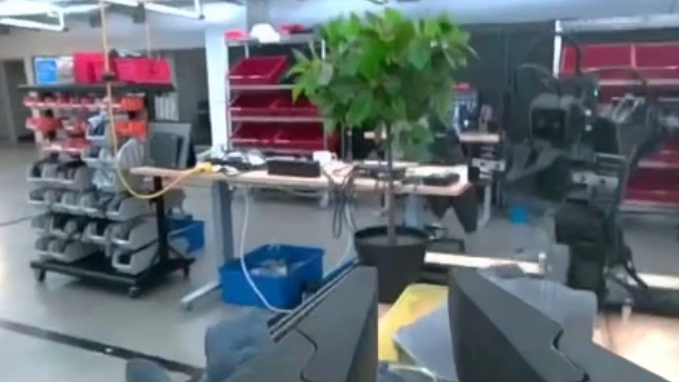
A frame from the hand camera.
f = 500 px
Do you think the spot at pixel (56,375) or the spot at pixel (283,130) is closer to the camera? The spot at pixel (56,375)
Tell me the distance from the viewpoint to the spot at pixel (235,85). Around 6.16 m
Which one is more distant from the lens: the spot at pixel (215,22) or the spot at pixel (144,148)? The spot at pixel (215,22)
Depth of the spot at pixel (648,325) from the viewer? Around 0.66 m
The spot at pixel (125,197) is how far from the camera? Around 3.25 m
